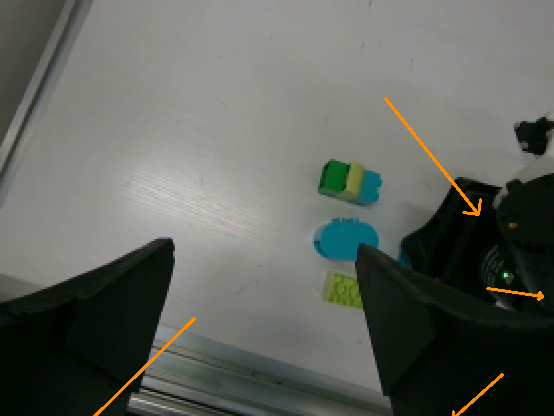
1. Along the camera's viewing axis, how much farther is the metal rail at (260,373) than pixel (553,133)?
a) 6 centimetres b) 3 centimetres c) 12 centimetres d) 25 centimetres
c)
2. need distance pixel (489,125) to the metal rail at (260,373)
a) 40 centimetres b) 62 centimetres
a)
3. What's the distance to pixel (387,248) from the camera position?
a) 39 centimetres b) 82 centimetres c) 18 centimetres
a)
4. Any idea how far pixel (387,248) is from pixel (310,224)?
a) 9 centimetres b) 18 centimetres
a)
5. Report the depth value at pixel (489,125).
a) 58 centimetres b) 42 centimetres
b)
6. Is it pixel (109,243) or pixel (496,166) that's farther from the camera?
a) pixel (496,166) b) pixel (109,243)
a)
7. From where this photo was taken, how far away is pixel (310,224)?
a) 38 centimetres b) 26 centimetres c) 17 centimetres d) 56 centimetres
a)
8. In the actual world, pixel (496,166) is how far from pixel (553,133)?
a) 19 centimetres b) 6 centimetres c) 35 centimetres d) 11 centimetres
a)
